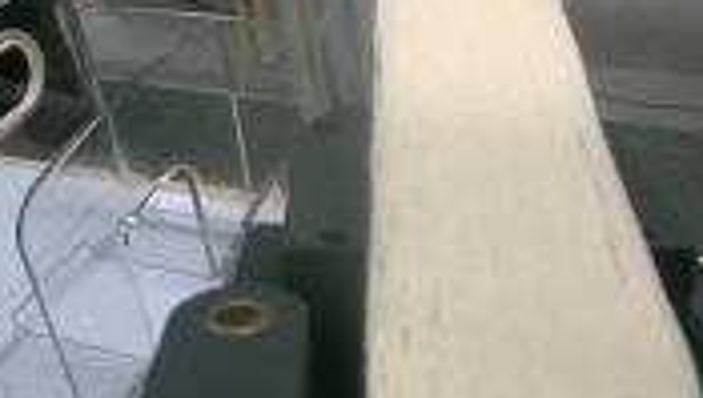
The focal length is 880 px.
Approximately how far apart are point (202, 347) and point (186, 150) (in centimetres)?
34.9

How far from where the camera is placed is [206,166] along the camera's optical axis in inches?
16.81

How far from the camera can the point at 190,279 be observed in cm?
42.2

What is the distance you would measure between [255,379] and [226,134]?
0.361 meters

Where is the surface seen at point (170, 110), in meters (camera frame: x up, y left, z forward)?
(0.040, 0.081, 0.394)

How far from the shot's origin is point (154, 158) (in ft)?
1.241

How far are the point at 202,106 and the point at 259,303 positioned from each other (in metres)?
0.345

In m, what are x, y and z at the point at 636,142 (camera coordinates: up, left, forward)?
(0.102, -0.511, 1.550)

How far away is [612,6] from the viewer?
1.950 meters

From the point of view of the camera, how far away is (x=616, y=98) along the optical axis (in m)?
1.663

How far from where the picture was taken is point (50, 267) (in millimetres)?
313

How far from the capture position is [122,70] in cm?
42.0

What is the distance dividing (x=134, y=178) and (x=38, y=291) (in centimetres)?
6.7

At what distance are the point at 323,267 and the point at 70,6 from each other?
35.9 centimetres

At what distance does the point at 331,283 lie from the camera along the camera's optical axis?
0.265 feet

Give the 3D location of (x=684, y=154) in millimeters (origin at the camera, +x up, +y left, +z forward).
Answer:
(78, -583, 1510)

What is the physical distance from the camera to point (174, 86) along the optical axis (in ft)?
1.323

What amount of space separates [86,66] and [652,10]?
1.743 m
